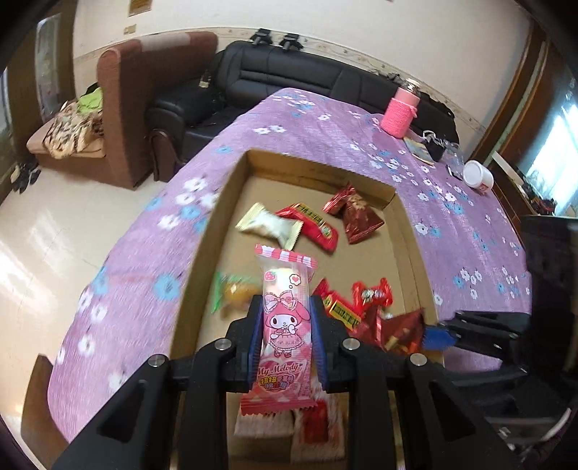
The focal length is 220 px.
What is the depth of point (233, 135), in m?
0.317
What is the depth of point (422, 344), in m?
0.126
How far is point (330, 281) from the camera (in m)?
0.204
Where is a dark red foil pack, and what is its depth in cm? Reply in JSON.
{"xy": [358, 213], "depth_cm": 23.5}
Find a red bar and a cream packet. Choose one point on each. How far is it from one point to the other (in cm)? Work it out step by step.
Red bar: pixel (314, 226), depth: about 22.0 cm
Cream packet: pixel (269, 226), depth: about 20.1 cm
Gap in the image plane: about 4.3 cm
Depth gap = 22.0 - 20.1 = 1.9 cm
Distance = sqrt(gap in the image plane^2 + depth gap^2) = sqrt(4.3^2 + 1.9^2) = 4.7 cm
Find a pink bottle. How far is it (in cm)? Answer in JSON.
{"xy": [399, 110], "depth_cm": 47.7}
